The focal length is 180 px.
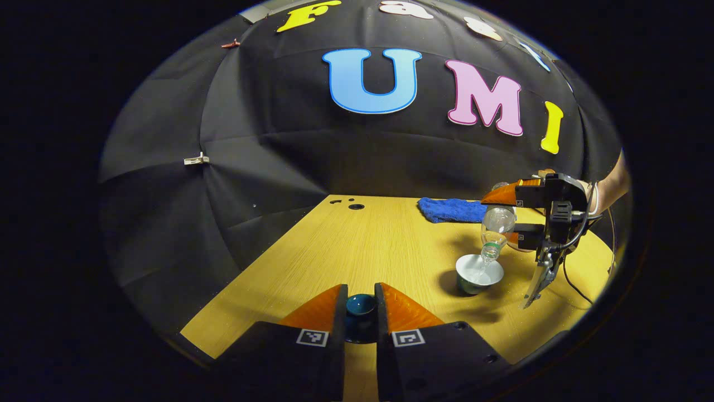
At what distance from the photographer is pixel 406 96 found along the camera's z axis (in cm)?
46.8

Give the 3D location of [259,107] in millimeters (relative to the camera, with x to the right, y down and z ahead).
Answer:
(-378, -420, 512)

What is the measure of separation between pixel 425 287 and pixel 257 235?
0.629m

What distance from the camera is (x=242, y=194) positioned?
567mm

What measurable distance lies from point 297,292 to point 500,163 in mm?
804

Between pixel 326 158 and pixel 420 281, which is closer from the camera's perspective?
pixel 420 281

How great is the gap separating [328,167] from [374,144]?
193mm

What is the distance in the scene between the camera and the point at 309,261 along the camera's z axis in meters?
0.312

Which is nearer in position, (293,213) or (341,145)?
(341,145)

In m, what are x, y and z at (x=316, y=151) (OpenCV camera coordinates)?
(-0.150, -0.217, 0.609)

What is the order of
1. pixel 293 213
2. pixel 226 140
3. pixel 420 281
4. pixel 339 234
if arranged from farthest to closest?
pixel 293 213
pixel 226 140
pixel 339 234
pixel 420 281

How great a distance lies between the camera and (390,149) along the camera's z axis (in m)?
0.580

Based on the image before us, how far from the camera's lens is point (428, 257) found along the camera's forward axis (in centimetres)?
31.6

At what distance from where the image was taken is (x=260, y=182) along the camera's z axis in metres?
0.601

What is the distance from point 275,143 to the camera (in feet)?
1.952

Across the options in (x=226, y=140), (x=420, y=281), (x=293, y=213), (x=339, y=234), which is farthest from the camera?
(x=293, y=213)

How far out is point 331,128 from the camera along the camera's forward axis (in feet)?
1.830

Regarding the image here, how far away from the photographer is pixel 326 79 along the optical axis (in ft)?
1.505

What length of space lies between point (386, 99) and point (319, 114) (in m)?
0.233

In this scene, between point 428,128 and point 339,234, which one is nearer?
point 339,234

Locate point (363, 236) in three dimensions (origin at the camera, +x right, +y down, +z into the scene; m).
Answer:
(0.015, 0.089, 0.412)

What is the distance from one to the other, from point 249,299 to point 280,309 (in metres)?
0.058

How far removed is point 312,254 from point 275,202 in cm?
41.6
